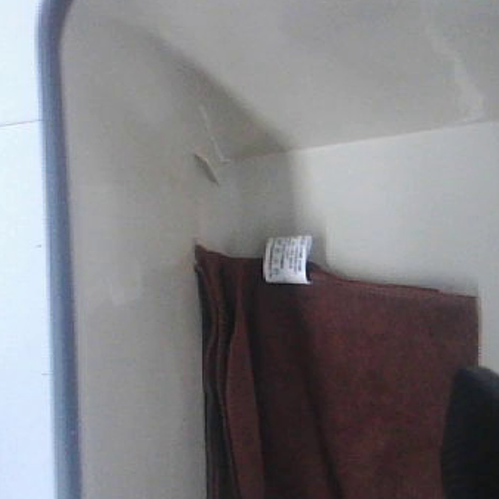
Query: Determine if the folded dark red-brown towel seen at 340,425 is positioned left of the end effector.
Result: no
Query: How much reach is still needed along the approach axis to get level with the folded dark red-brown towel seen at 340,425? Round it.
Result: In the gripper's forward direction, the gap from the tips to the folded dark red-brown towel seen at 340,425 measures 9 inches.
